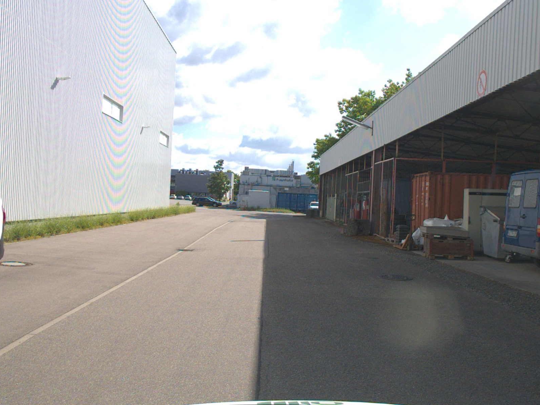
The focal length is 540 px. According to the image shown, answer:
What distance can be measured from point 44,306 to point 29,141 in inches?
613

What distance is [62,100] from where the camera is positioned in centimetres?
2439

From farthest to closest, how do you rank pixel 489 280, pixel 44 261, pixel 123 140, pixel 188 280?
pixel 123 140 → pixel 44 261 → pixel 489 280 → pixel 188 280

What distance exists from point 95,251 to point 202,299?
7.34 metres

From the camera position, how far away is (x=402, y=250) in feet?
57.6

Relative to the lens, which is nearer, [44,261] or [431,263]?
[44,261]

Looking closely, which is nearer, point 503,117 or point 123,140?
point 503,117

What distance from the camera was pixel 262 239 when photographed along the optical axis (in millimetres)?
21336

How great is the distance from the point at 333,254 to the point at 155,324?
962 cm

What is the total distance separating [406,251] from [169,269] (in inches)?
321

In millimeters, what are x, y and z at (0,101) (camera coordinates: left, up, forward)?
(9311, 3318, 18859)

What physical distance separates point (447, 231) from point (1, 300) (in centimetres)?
1165

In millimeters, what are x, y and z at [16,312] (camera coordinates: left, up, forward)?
(3290, -1358, 7071)

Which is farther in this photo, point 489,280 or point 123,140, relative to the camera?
point 123,140

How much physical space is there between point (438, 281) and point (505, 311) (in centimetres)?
273

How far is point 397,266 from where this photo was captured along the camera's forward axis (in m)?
13.1

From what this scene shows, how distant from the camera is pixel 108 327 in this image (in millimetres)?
6417

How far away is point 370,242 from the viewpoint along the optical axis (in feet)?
66.8

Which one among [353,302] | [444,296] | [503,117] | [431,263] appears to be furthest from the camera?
[503,117]

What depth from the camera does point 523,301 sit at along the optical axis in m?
8.72

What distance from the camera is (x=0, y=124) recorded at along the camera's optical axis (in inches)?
745

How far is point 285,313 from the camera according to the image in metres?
7.38

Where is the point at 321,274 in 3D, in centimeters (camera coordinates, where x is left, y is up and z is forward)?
(-107, -142, 1133)
